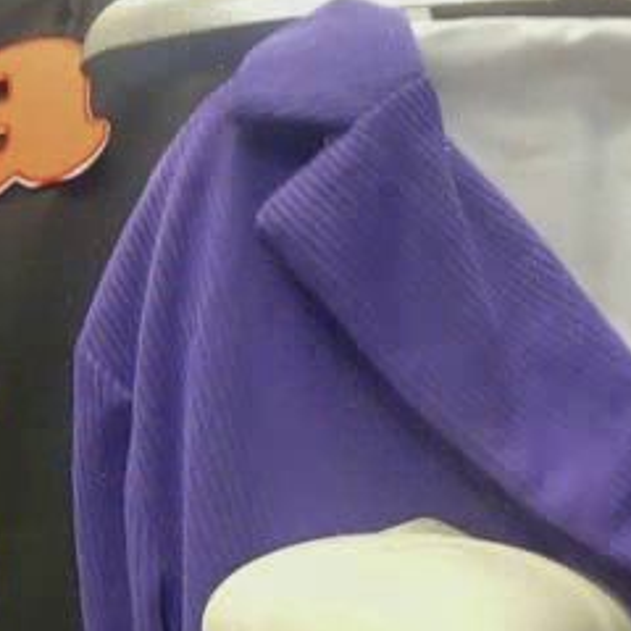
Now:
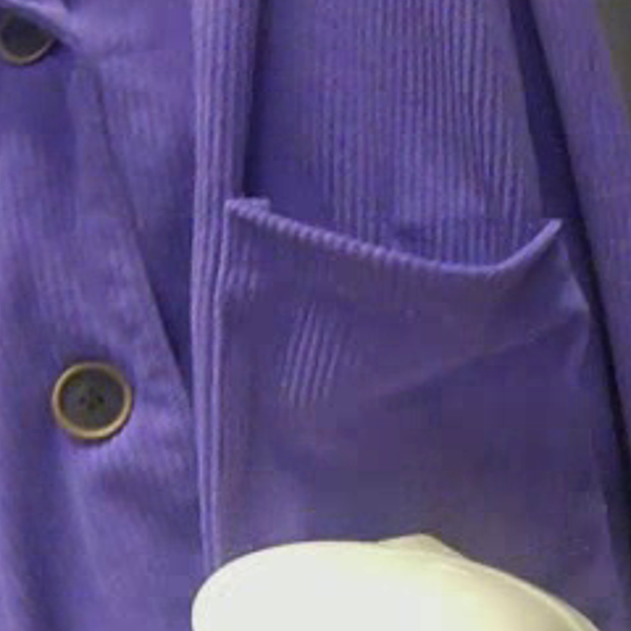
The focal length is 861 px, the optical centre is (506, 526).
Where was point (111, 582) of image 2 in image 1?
out of view
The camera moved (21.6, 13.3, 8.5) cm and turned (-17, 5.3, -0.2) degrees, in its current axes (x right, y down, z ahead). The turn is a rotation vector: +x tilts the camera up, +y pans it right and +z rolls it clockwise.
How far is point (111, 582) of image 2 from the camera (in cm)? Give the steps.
Same point in image 1: out of view, so can't triangulate
Depth ≈ 22.8 cm
